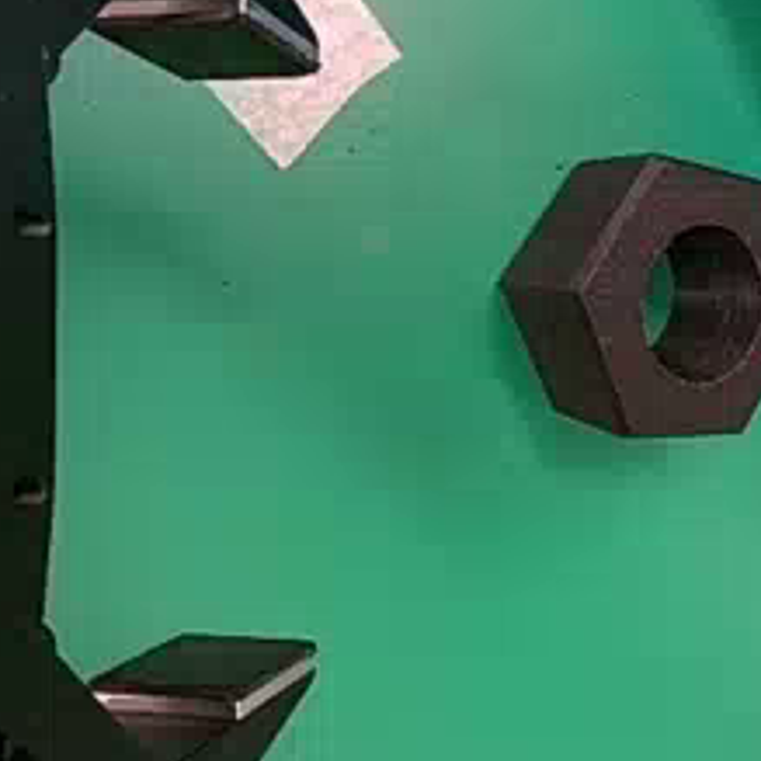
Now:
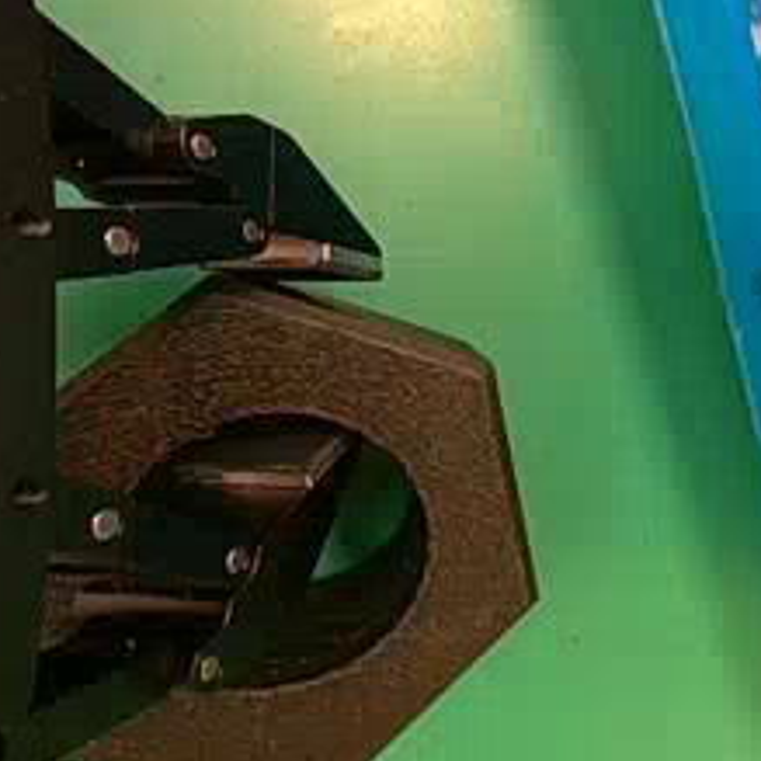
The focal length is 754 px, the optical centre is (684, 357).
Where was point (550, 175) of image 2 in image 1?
[710, 50]
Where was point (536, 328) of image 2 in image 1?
[727, 160]
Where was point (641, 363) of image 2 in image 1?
out of view
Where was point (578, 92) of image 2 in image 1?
out of view
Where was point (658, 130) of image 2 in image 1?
out of view
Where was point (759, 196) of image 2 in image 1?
out of view
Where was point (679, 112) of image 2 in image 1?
out of view
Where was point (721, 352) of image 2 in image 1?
out of view
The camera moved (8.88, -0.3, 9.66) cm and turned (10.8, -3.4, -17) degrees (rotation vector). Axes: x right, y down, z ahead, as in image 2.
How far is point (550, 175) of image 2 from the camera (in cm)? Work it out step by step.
In image 1: (710, 50)
Lens distortion: small
Without the rotation = (710, 50) rotated by (-10.8, 3.4, 17) degrees = (816, 228)
Parallax in x = 816 - 550 = 266 px
Pixels from centre = 816 - 684 = 132 px
Depth = (focal length * move right - pixels from centre * move ahead) / parallax = (754 * 8.88 - 132 * 9.66) / 266 = (6695.52 - 1275.12) / 266 = 5420.4 / 266 = 20.4 cm
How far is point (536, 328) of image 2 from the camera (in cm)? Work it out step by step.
In image 1: (727, 160)
Lens distortion: small
Without the rotation = (727, 160) rotated by (-10.8, 3.4, 17) degrees = (804, 331)
Parallax in x = 804 - 536 = 268 px
Pixels from centre = 804 - 684 = 120 px
Depth = (focal length * move right - pixels from centre * move ahead) / parallax = (754 * 8.88 - 120 * 9.66) / 268 = (6695.52 - 1159.2) / 268 = 5536.32 / 268 = 20.7 cm
